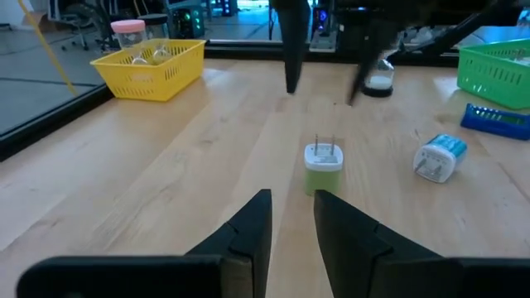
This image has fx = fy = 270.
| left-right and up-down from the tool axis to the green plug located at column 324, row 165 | right 33 millimeters, then down 24 millimeters |
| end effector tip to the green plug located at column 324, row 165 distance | 100 millimeters |
